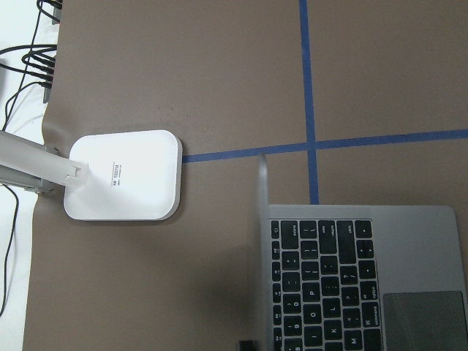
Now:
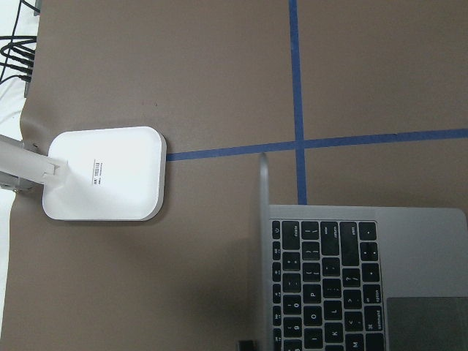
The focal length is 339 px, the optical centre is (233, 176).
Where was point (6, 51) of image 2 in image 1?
[26, 59]
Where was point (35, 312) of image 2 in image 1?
[57, 309]
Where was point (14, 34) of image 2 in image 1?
[34, 42]
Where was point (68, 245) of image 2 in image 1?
[88, 244]
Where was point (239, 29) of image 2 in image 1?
[251, 35]
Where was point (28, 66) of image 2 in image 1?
[47, 73]
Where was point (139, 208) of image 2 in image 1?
[156, 208]
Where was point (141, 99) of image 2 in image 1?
[157, 103]
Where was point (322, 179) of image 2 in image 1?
[333, 179]
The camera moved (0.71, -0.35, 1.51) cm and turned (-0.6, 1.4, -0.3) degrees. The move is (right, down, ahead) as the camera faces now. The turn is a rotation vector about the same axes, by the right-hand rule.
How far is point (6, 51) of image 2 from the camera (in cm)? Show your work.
Match in image 1: (26, 59)
Lens distortion: small
Without the rotation = (26, 59) rotated by (0.6, -1.4, 0.3) degrees = (14, 52)
Shift in x = 14 − 6 = 8 px, too small to triangulate
Estimated depth ≈ 60.5 cm
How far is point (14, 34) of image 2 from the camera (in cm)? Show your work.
Match in image 1: (34, 42)
Lens distortion: small
Without the rotation = (34, 42) rotated by (0.6, -1.4, 0.3) degrees = (23, 35)
Shift in x = 23 − 14 = 9 px, too small to triangulate
Estimated depth ≈ 64.6 cm
